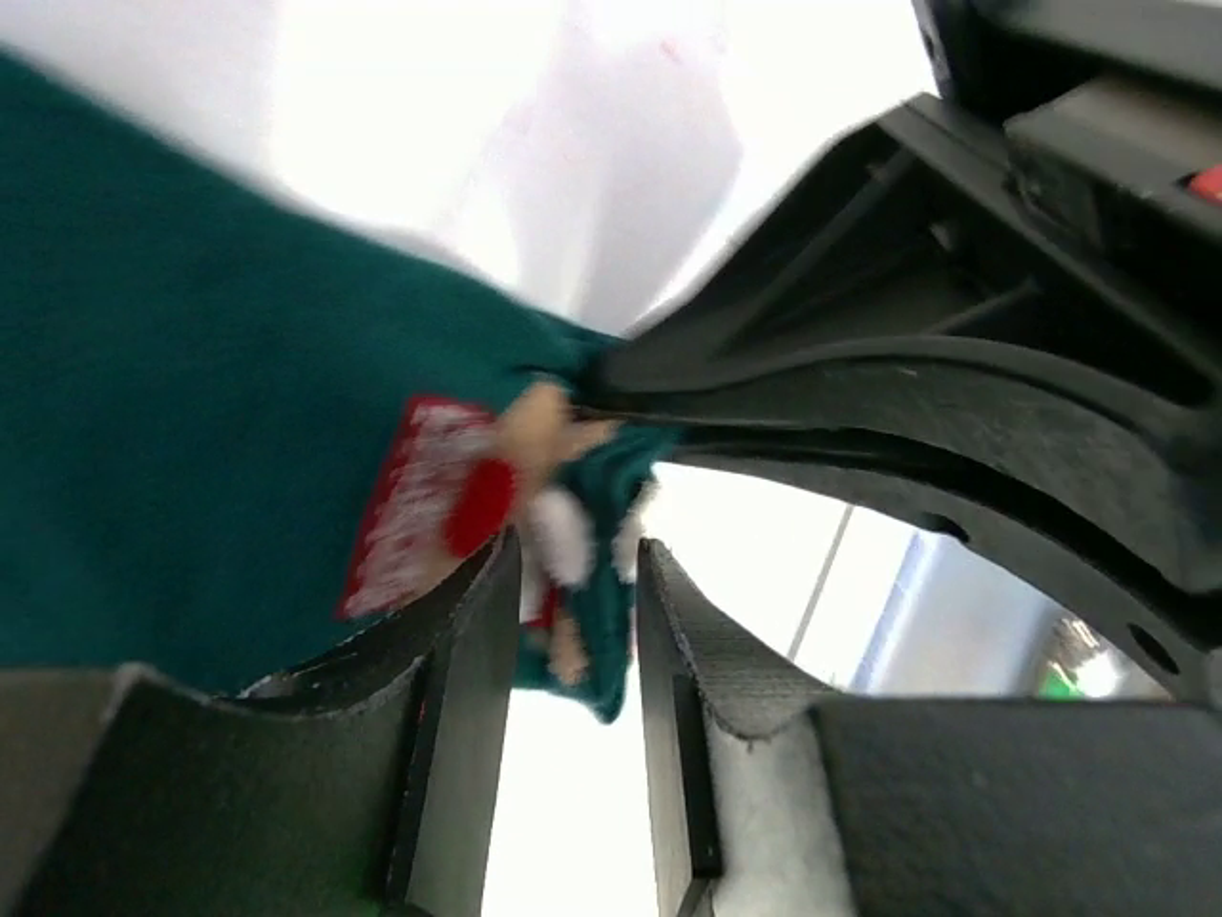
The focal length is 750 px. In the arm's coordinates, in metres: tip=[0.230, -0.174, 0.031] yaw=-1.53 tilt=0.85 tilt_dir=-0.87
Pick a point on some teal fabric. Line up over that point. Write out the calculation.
Teal fabric: pixel (218, 354)
Going straight down, the gripper lands at: (563, 543)
Error right in the image ~ -0.052 m
Error up in the image ~ 0.044 m
Image right, in the arm's axes = (cos(yaw), sin(yaw)) = (cos(-1.53), sin(-1.53)) = (0.041, -0.999)
Image up, in the arm's axes = (-sin(yaw), cos(yaw)) = (0.999, 0.041)
Move = error right * image right + error up * image up = -0.052 * (0.041, -0.999) + 0.044 * (0.999, 0.041) = (0.042, 0.054) m
Goal = tip + move = (0.230, -0.174) + (0.042, 0.054) = (0.272, -0.120) m
Distance to move = sqrt(0.042**2 + 0.054**2) = 0.068 m
Lined up already (within 0.02 m)? 0.068 >= 0.02, so no
